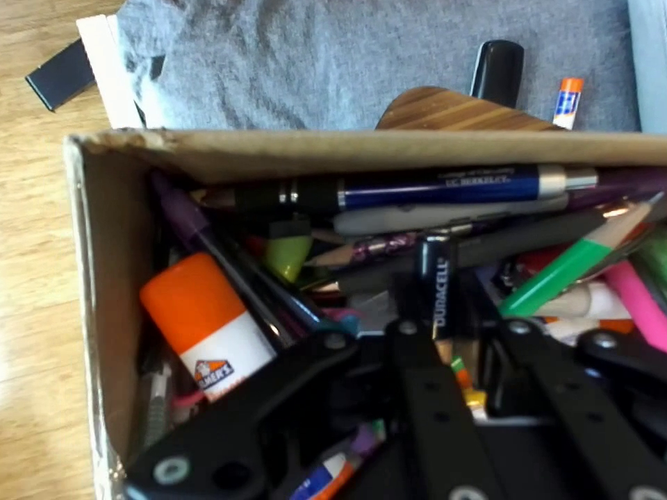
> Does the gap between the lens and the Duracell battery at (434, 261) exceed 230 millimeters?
nope
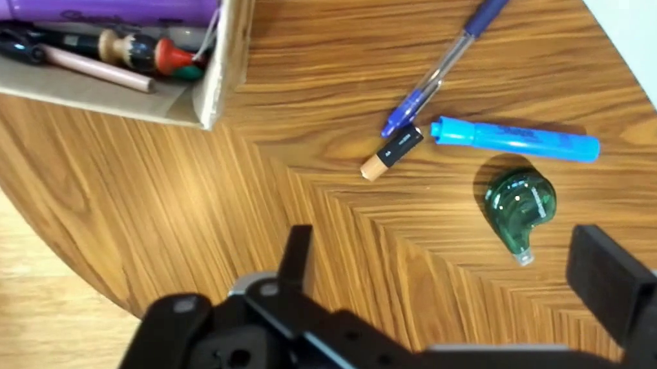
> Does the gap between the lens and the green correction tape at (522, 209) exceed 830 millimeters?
nope
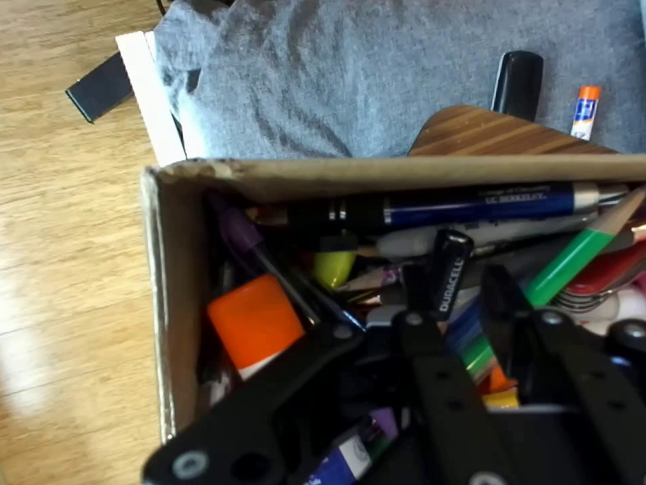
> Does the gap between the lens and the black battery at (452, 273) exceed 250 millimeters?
nope
